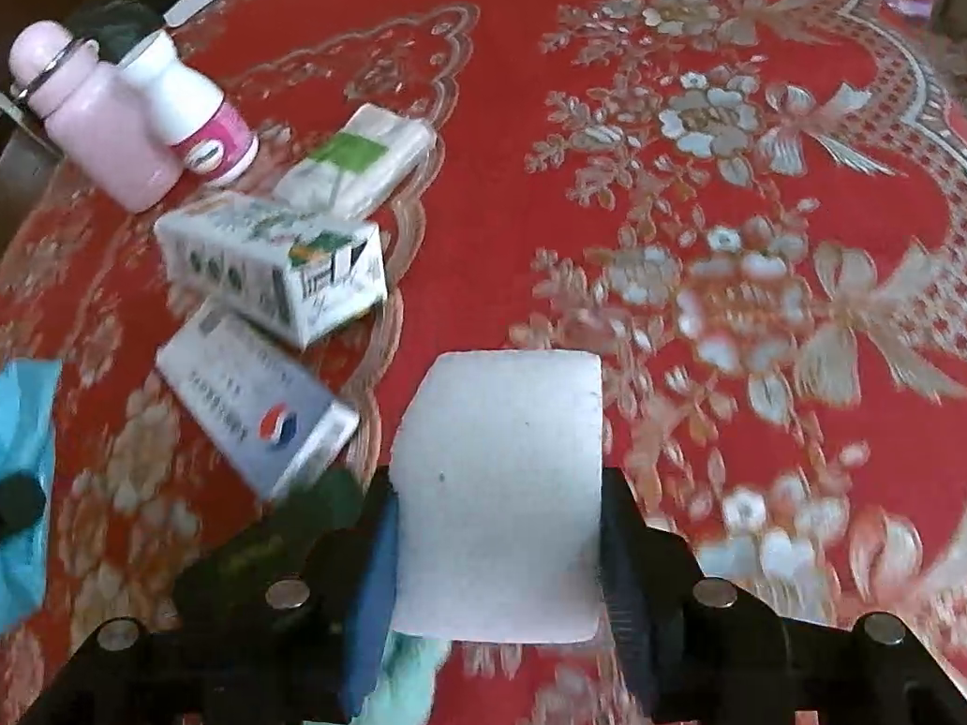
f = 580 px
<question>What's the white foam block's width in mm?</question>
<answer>38 mm</answer>
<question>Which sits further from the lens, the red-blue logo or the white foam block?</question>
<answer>the red-blue logo</answer>
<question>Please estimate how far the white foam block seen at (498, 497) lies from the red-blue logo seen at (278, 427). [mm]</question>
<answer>129 mm</answer>
